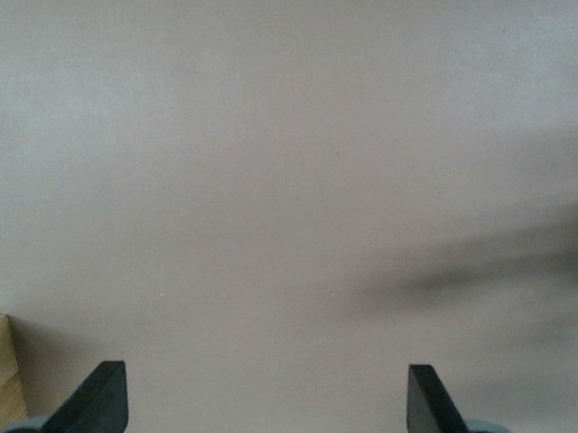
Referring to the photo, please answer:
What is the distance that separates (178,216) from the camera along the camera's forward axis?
0.57 m

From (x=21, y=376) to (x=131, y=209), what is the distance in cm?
25.9

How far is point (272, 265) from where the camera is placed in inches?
22.72

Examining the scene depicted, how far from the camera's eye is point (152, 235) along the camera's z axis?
573 mm

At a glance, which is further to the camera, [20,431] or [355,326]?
[355,326]

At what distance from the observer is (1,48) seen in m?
0.54

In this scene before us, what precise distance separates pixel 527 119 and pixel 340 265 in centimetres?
27.9

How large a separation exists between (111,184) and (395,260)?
1.141 ft

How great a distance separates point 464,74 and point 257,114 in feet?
0.79

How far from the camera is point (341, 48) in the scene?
0.53 meters

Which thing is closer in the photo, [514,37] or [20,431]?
[20,431]

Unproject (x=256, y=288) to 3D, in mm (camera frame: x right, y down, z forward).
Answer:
(-39, 86, 582)

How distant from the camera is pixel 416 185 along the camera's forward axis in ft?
1.83

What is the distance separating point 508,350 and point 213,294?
372 millimetres

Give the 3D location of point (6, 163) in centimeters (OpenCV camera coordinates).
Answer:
(-32.9, -6.2, 56.2)

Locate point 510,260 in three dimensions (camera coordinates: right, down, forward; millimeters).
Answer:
(268, 54, 571)

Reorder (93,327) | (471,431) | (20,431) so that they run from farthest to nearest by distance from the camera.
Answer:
(93,327) > (20,431) > (471,431)

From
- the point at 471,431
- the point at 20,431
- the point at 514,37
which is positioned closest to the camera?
the point at 471,431

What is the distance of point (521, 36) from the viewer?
0.53m

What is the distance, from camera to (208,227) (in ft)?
1.87

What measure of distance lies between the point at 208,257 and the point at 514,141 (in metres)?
0.39

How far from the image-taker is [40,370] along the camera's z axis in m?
0.61

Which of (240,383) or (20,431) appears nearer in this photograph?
(20,431)
